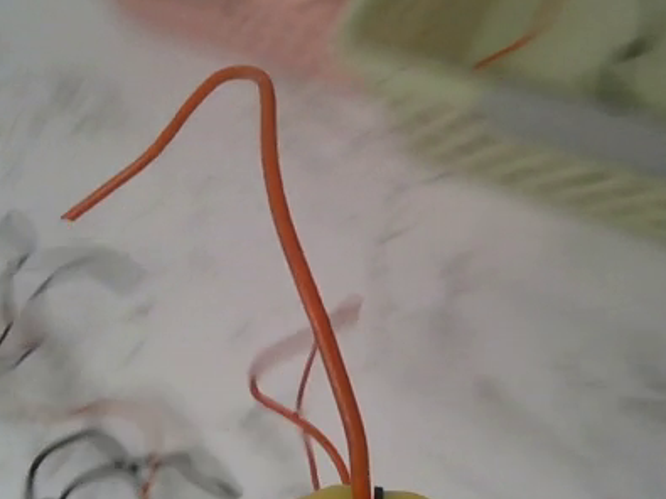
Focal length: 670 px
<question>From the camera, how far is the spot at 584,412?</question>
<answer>It's 23.5 centimeters away.</answer>
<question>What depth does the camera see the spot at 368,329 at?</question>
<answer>It's 27.9 centimeters away.</answer>
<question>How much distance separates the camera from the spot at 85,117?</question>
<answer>It's 40.6 centimeters away.</answer>
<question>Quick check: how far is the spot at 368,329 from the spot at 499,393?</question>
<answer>I get 6.1 centimeters.</answer>
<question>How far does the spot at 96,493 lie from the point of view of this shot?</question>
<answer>Roughly 28.6 centimeters.</answer>
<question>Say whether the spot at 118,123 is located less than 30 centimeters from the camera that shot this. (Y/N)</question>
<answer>N.</answer>
